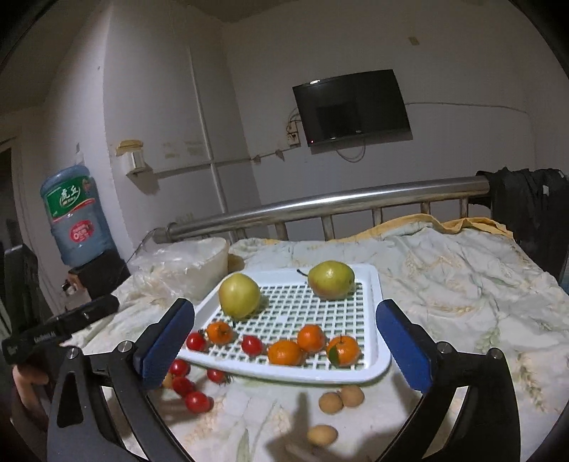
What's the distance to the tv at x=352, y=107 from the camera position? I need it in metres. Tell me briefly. Measured from the camera, the tv at x=352, y=107 is 1.235 metres away.
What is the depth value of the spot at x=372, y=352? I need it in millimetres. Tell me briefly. Looking through the camera, the spot at x=372, y=352 is about 227 millimetres away.
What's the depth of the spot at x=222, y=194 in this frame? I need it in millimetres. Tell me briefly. The camera is separated from the spot at x=222, y=194 by 1287 millimetres.
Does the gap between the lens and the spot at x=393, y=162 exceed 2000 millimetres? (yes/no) No.
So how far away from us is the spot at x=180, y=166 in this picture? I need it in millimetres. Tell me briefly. The depth of the spot at x=180, y=166 is 965 millimetres.
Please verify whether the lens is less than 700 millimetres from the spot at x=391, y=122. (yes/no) No.
